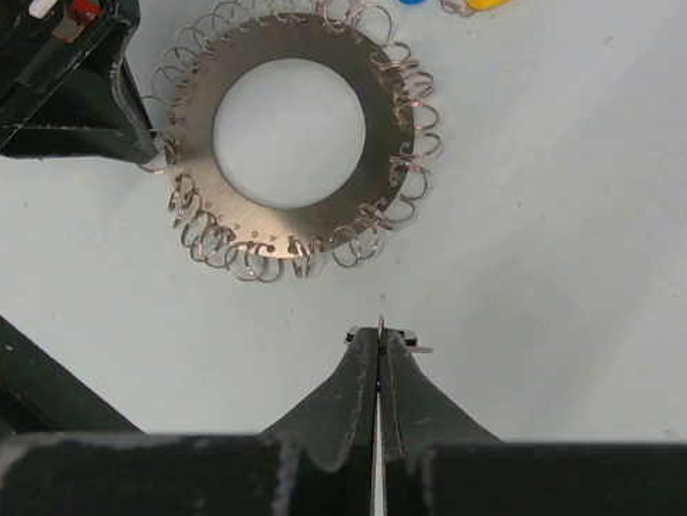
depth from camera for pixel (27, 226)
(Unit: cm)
32.4 cm
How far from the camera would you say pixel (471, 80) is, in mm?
301 mm
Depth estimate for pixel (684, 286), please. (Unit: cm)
27.1 cm
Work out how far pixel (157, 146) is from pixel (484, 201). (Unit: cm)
18.4 cm
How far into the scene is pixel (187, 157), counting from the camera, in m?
0.315 m
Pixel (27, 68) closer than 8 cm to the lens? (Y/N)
N
